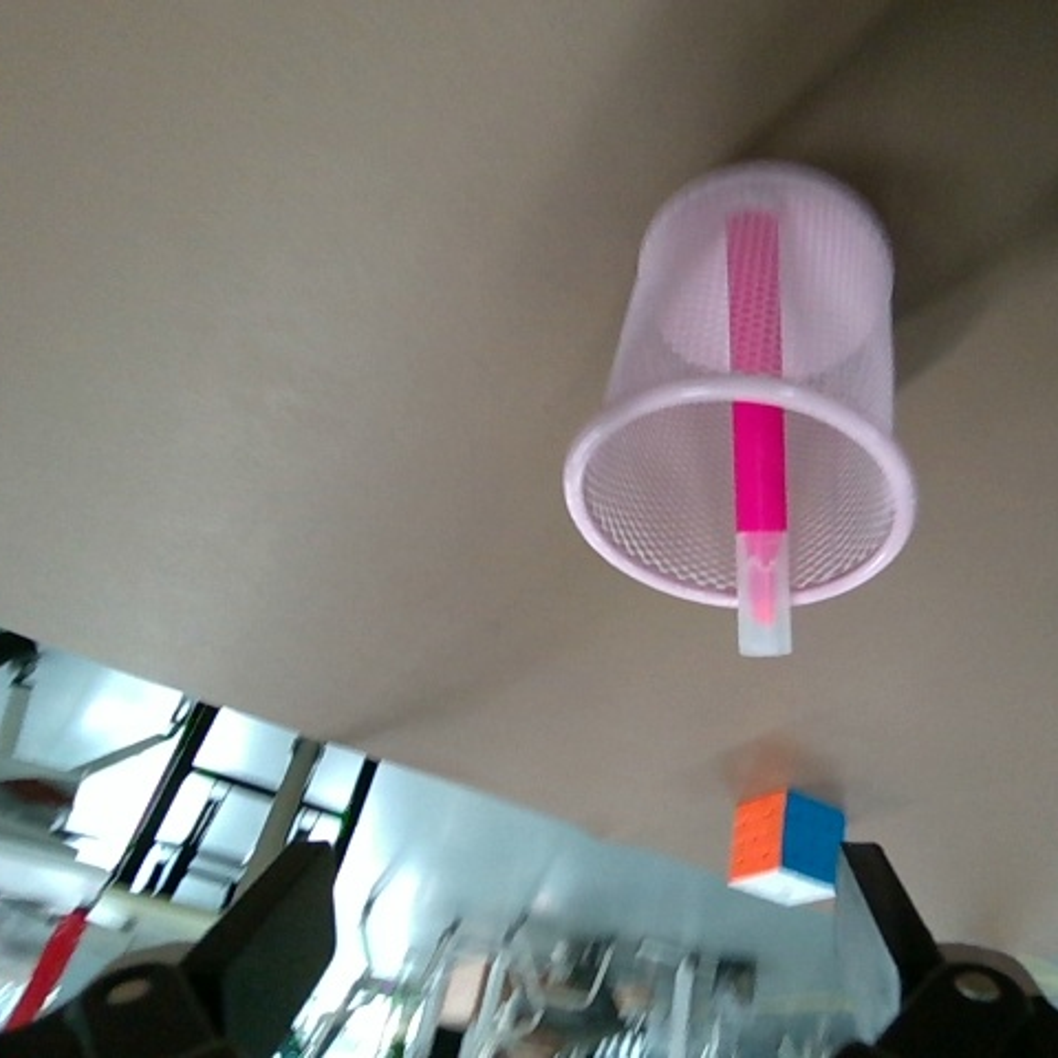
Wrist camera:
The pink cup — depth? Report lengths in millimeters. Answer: 201
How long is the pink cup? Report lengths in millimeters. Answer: 122
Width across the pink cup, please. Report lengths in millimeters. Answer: 75
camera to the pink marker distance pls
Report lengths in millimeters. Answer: 229
